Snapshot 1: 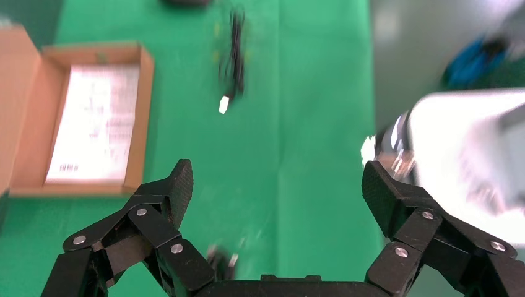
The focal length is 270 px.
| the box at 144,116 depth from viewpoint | 423 mm. |
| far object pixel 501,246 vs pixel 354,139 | Pixel 354,139. |
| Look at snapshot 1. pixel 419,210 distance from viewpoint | 107 mm. |
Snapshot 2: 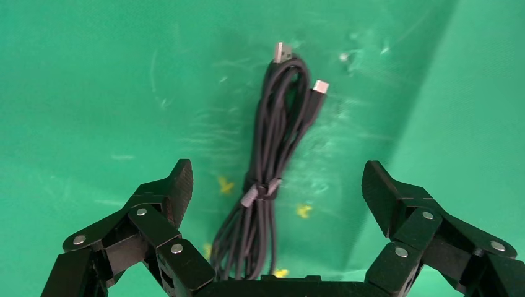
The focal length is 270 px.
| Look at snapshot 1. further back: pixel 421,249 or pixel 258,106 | Pixel 258,106. |
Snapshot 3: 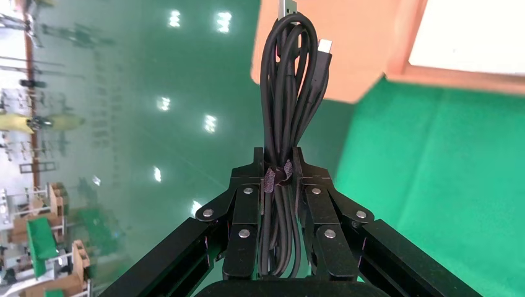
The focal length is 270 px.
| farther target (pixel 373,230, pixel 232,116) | Pixel 232,116. |
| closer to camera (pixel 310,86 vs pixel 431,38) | Pixel 310,86. |
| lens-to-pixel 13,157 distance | 2802 mm. |
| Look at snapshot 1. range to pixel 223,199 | 401 mm. |
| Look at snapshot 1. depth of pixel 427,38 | 444 mm. |
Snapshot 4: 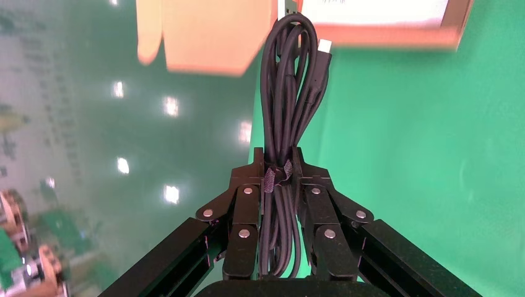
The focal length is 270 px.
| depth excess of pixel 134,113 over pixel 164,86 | 73 mm. |
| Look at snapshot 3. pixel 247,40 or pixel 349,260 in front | Pixel 349,260. |
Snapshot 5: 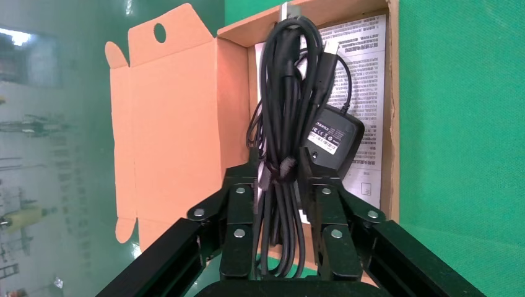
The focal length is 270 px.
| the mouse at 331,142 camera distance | 235 mm. |
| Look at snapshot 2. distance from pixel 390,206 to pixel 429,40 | 121 mm. |
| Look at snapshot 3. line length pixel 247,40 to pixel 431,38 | 328 mm. |
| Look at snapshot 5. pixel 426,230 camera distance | 222 mm. |
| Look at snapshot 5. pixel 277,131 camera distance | 151 mm. |
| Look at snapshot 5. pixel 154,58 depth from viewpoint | 358 mm. |
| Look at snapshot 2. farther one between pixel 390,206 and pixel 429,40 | Pixel 429,40. |
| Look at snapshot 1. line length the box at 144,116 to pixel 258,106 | 180 mm. |
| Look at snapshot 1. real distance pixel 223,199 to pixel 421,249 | 336 mm. |
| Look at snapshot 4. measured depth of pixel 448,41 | 238 mm. |
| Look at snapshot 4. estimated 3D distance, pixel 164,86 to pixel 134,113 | 120 mm. |
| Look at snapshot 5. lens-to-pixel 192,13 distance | 306 mm. |
